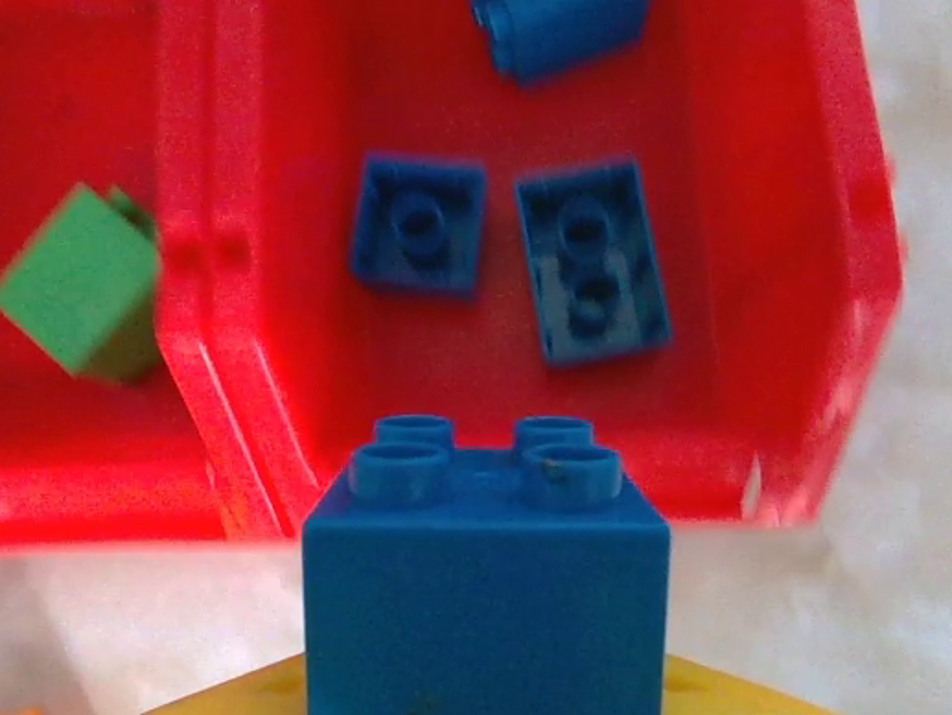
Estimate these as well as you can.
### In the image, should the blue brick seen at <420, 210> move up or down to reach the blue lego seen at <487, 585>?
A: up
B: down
B: down

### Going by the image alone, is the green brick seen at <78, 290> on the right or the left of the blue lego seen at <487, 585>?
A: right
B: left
B: left

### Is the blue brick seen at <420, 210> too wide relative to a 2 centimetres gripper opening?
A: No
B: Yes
B: Yes

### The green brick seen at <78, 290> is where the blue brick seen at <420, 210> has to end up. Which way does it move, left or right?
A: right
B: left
B: left

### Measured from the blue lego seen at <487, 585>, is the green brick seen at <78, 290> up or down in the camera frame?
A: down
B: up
B: up

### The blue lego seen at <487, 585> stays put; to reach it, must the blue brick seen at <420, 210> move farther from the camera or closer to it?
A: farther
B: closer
B: closer

